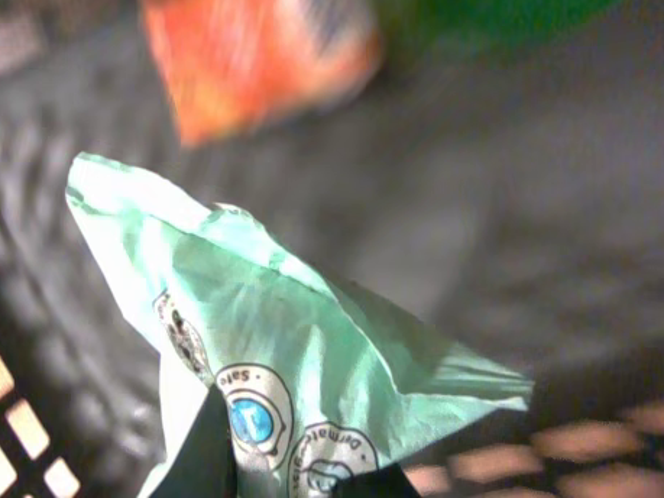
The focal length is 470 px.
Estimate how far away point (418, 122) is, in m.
0.190
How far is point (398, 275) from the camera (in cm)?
20.7
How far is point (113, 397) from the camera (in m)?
0.246
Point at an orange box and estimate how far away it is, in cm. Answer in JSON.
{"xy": [265, 41], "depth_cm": 16.2}
